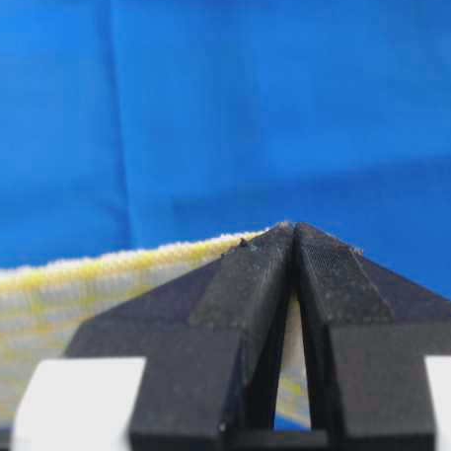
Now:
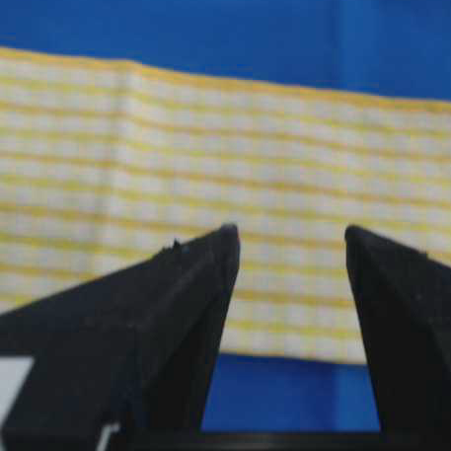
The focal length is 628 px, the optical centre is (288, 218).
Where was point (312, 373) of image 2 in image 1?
out of view
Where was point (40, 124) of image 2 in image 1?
out of view
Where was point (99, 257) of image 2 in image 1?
out of view
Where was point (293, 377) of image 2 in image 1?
out of view
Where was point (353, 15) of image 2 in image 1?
[136, 223]
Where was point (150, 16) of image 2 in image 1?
out of view
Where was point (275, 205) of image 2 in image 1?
out of view
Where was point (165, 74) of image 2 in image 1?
out of view
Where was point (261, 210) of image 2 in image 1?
out of view
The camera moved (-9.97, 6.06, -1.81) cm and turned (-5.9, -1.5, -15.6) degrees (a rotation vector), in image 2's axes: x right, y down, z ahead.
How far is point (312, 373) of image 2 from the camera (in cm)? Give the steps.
Same point in image 1: out of view, so can't triangulate
Depth ~ 27.7 cm
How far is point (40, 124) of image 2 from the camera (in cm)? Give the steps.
Same point in image 1: out of view, so can't triangulate
Depth ~ 29.5 cm
